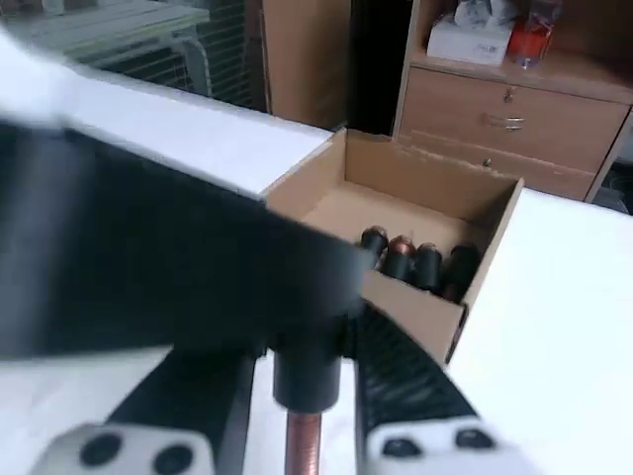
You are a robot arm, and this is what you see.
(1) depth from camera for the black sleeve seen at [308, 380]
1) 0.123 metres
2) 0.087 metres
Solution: 1)
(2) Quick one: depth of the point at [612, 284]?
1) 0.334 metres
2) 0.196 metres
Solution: 1)
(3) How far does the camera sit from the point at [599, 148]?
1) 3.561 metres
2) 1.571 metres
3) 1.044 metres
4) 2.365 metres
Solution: 3)
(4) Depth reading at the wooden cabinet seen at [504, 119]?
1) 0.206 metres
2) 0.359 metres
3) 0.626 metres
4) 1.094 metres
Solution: 4)
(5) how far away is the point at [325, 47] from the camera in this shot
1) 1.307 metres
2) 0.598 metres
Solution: 1)
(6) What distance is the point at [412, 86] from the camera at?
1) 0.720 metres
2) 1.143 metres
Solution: 2)
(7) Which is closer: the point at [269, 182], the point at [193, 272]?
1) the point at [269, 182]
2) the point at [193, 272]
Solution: 2)
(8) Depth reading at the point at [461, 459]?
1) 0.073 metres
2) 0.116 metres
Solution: 1)
